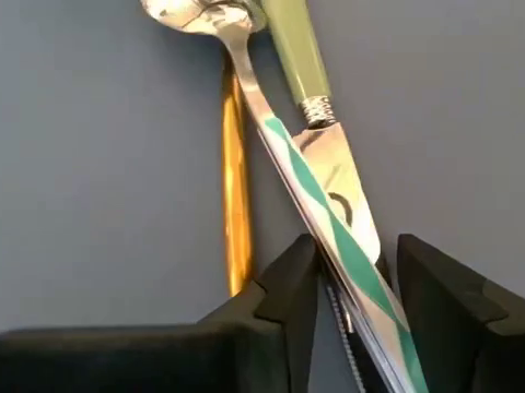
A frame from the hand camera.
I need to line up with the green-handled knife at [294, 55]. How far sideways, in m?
0.018 metres left

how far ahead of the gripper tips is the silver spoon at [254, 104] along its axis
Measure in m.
0.021 metres

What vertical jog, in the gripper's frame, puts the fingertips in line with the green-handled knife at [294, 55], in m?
0.058 metres up

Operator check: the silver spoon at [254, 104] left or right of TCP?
left

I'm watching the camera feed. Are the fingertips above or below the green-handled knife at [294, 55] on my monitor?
below

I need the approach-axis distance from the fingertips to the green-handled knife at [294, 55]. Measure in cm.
3.1 centimetres

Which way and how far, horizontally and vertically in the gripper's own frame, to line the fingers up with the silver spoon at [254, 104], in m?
0.030 metres left, 0.043 metres up

